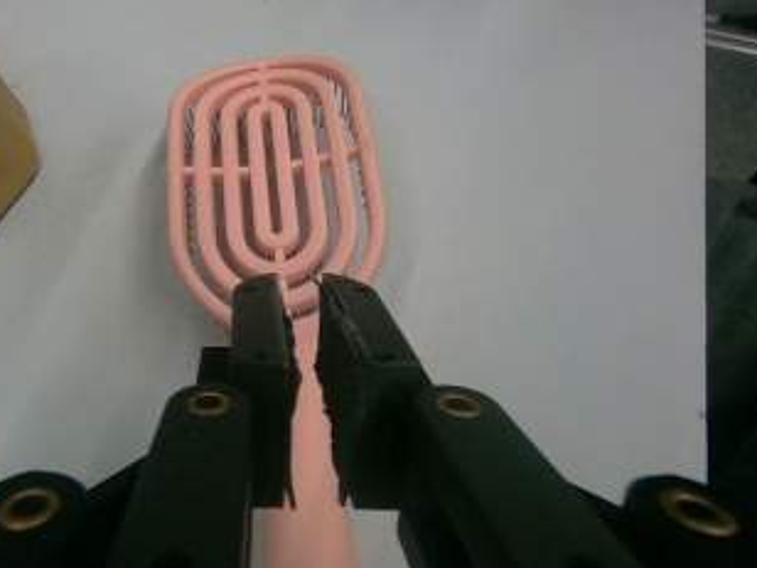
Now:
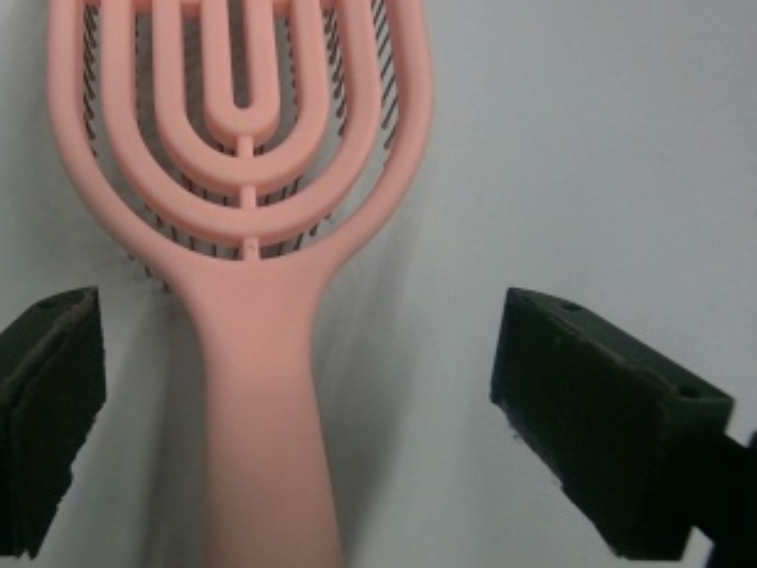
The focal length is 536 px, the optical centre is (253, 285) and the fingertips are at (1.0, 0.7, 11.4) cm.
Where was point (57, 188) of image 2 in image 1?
[170, 284]
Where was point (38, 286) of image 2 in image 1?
[162, 347]
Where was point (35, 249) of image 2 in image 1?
[159, 324]
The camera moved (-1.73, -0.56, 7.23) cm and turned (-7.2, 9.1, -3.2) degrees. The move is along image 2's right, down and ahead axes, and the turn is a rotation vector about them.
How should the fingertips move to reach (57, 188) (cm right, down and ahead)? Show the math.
Same point in image 1: (170, 284)
Lens distortion: small
Without the rotation = (170, 284) rotated by (7.2, -9.1, 3.2) degrees = (81, 207)
Shift in x = 81 − 57 = 24 px
Pixels from centre = 81 − 253 = -172 px
Depth = (focal length × move right − pixels from centre × move ahead) / shift = (536 × (-1.73) − (-172) × 7.23) / 24 = (-927.28 − (-1243.56)) / 24 = 316.28 / 24 = 13.2 cm
Right of the camera = (x − centre x) × depth / focal length = (57 − 253) × 13.2 / 536 = -4.8 cm
Down from the camera = (y − centre y) × depth / focal length = (188 − 285) × 13.2 / 536 = -2.4 cm
Offset = (right, down, depth) − fingertips = (-4.8, -2.4, 13.2) − (1.0, 0.7, 11.4) = (-5.8, -3.1, 1.8) cm
Would the fingertips close on that exact spot? no
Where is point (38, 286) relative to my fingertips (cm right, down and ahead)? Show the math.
Same point in image 1: (162, 347)
Lens distortion: small
Without the rotation = (162, 347) rotated by (7.2, -9.1, 3.2) degrees = (70, 273)
Shift in x = 70 − 38 = 32 px
Pixels from centre = 70 − 253 = -183 px
Depth = (focal length × move right − pixels from centre × move ahead) / shift = (536 × (-1.73) − (-183) × 7.23) / 32 = (-927.28 − (-1323.09)) / 32 = 395.81 / 32 = 12.4 cm
Right of the camera = (x − centre x) × depth / focal length = (38 − 253) × 12.4 / 536 = -5.0 cm
Down from the camera = (y − centre y) × depth / focal length = (286 − 285) × 12.4 / 536 = 0.0 cm
Offset = (right, down, depth) − fingertips = (-5.0, 0.0, 12.4) − (1.0, 0.7, 11.4) = (-6.0, -0.7, 1.0) cm
Would the fingertips close on that exact spot? no
